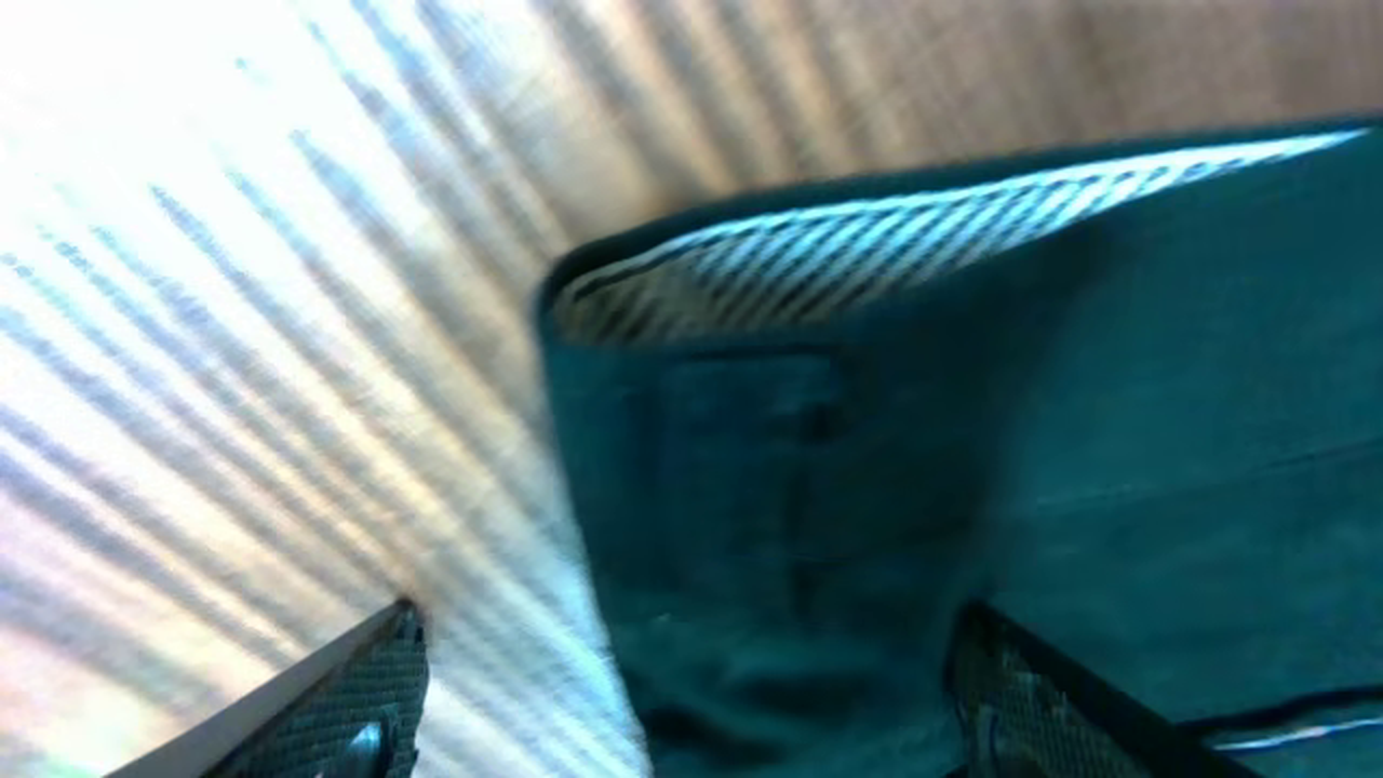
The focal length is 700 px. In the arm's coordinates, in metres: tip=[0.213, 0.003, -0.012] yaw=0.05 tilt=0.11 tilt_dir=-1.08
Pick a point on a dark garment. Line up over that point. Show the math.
Dark garment: pixel (1064, 433)
Where the gripper would land: (685, 631)
Error right in the picture ≈ 0.045 m
Error up in the picture ≈ 0.032 m
Picture right, in the arm's axes = (cos(yaw), sin(yaw)) = (cos(0.05), sin(0.05)) = (0.999, 0.050)
Picture up, in the arm's axes = (-sin(yaw), cos(yaw)) = (-0.050, 0.999)
Move = error right × picture right + error up × picture up = 0.045 × (0.999, 0.050) + 0.032 × (-0.050, 0.999) = (0.043, 0.034) m
New position = tip + move = (0.213, 0.003) + (0.043, 0.034) = (0.256, 0.037) m
Distance to move = √(0.043² + 0.034²) = 0.055 m
Lined up before moving (within 0.02 m)? 0.055 ≥ 0.02, so no
